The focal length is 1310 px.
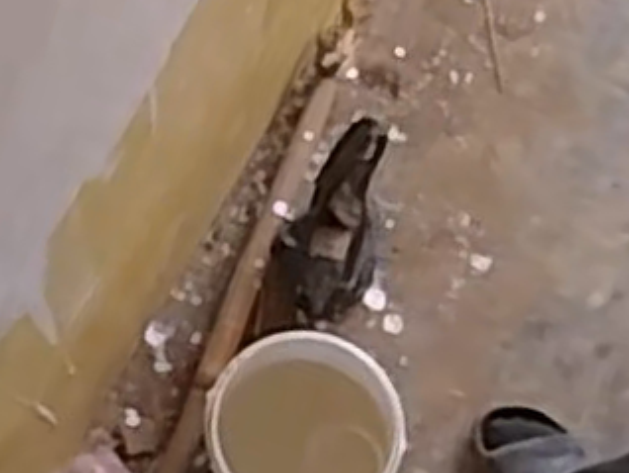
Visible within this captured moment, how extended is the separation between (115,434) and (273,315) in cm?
20.5

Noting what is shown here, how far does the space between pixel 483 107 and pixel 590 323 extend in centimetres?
27.0

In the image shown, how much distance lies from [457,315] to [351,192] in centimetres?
17.7

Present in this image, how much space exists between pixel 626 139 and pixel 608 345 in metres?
0.24

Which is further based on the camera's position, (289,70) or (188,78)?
(289,70)

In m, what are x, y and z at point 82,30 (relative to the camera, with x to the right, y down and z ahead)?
(-0.147, -0.130, 0.822)

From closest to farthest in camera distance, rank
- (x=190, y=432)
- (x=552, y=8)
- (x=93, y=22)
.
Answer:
(x=93, y=22) < (x=190, y=432) < (x=552, y=8)

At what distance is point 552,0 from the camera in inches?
61.57

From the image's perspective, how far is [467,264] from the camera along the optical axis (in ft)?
4.76

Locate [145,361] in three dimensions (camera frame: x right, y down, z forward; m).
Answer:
(-0.180, 0.132, 1.401)

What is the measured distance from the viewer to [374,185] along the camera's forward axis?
1.46 m

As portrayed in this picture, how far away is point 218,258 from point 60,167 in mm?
563

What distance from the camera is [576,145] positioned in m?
1.50

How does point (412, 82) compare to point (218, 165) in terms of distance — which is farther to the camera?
point (412, 82)

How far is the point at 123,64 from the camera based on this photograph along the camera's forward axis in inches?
35.99

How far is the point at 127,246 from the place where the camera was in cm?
116.6

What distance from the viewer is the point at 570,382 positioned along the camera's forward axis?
1.42 metres

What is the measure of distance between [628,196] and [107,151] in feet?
2.38

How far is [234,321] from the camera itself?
1390 mm

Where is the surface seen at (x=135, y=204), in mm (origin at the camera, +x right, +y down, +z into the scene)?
(-154, -27, 1128)

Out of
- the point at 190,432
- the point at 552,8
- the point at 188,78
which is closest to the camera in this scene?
the point at 188,78

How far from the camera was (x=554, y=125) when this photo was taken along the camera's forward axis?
4.934 ft

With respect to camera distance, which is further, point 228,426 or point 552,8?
point 552,8
